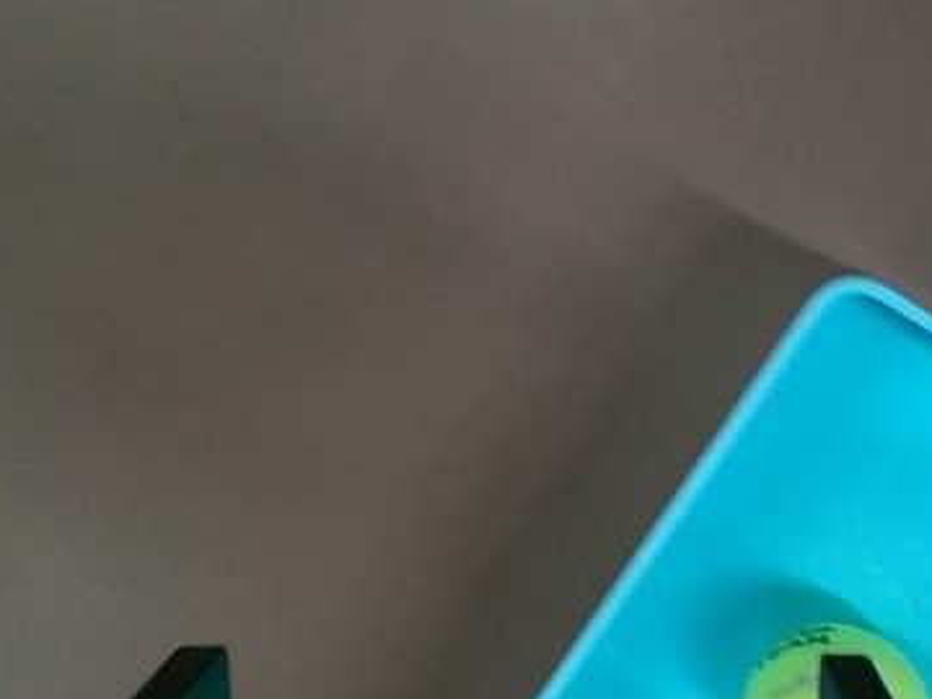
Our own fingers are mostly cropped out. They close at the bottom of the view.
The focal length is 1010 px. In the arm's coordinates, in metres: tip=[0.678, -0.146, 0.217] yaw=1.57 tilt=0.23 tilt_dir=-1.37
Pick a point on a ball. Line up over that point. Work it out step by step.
Ball: at (788, 697)
Going straight down, the gripper lands at: (691, 384)
Error right in the image ≈ 0.038 m
Error up in the image ≈ -0.092 m
Image right, in the arm's axes = (cos(yaw), sin(yaw)) = (cos(1.57), sin(1.57)) = (0.001, 1.000)
Image up, in the arm's axes = (-sin(yaw), cos(yaw)) = (-1.000, 0.001)
Move = error right × image right + error up × image up = 0.038 × (0.001, 1.000) + (-0.092) × (-1.000, 0.001) = (0.092, 0.038) m
Target = tip + move = (0.678, -0.146) + (0.092, 0.038) = (0.770, -0.108) m
Distance to move = √(0.092² + 0.038²) = 0.100 m
Already lined up (within 0.02 m)? 0.100 ≥ 0.02, so no
